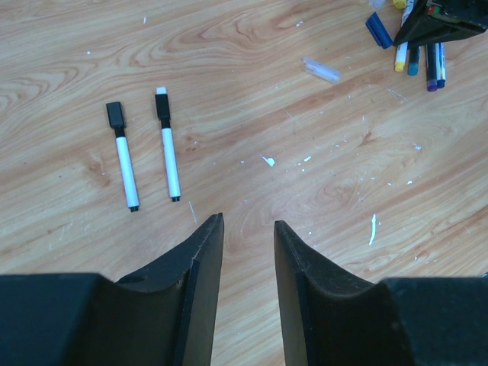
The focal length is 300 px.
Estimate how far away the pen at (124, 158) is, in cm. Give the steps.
True size ≈ 10.3 cm
Edges: (112, 102), (135, 210)
Size in pixels = √((135 - 112)² + (210 - 102)²) = 110 px
Depth = focal length × true size / size in pixels = 300 × 10.3 / 110 = 28.1 cm
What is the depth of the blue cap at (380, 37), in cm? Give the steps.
True size ≈ 4.1 cm
Edges: (369, 17), (387, 48)
Size in pixels = √((387 - 369)² + (48 - 17)²) = 36 px
Depth = focal length × true size / size in pixels = 300 × 4.1 / 36 = 34.2 cm
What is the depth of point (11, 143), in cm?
26.9
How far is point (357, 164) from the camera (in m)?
0.329
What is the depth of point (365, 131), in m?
0.334
